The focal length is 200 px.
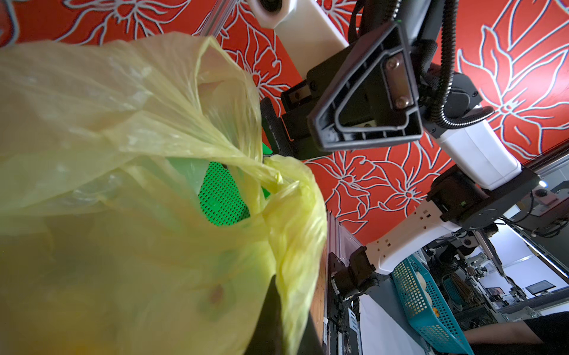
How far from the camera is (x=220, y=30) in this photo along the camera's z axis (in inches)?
25.00

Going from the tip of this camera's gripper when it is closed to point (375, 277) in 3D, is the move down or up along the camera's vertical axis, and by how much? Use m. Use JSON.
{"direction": "down", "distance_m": 0.194}

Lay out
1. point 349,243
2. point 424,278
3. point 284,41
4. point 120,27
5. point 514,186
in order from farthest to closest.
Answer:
1. point 424,278
2. point 349,243
3. point 120,27
4. point 514,186
5. point 284,41

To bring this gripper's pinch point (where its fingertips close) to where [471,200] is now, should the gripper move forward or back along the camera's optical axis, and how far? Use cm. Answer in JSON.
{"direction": "forward", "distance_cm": 21.8}

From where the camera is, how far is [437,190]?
1.215 feet

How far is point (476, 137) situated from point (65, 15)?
0.649 metres

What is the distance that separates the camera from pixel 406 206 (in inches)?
29.79

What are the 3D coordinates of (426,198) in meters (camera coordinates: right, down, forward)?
(0.277, 0.051, 0.398)

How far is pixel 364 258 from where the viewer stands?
0.507m

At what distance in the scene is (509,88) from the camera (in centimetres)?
53.8

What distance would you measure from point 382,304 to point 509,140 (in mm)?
610

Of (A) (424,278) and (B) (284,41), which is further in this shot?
(A) (424,278)

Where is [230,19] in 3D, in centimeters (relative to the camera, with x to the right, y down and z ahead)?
(-18.1, -44.7, 62.4)

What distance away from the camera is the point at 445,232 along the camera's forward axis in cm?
36.5

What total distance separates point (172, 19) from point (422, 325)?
114.3 cm

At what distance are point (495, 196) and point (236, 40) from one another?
28.67 inches

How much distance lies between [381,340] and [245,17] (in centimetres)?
96.9

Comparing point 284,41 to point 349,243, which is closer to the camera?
point 284,41

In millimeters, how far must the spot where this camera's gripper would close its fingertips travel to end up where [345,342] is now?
494

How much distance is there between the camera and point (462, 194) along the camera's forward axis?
328 mm

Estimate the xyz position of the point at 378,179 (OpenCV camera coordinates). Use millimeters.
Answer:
(330, 27, 726)

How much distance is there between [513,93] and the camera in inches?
21.30

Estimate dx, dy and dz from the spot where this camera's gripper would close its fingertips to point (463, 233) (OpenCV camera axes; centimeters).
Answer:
(32.4, 5.7, 27.1)

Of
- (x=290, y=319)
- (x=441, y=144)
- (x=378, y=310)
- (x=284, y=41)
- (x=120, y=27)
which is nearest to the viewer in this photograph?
(x=290, y=319)

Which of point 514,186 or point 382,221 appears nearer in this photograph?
point 514,186

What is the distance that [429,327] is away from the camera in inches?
26.05
